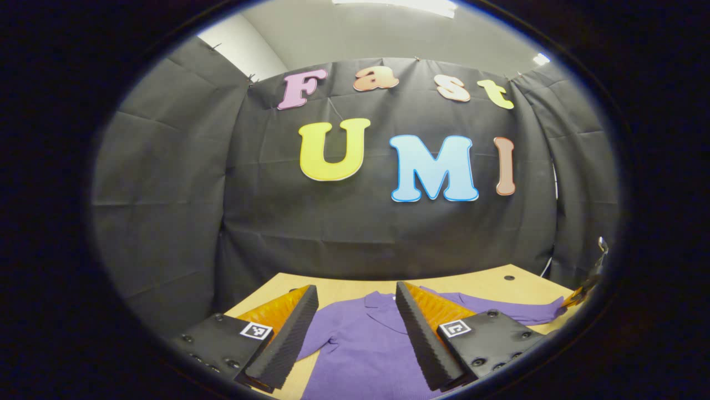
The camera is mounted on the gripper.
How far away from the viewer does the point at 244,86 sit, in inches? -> 31.7 inches from the camera.
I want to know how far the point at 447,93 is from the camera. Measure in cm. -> Estimated at 59.4 centimetres.
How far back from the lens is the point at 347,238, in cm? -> About 69.1 centimetres.
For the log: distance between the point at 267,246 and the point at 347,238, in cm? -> Roughly 39.1 centimetres.
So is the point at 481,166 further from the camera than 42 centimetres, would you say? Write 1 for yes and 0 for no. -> 1
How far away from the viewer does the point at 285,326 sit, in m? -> I'd estimate 0.069 metres.
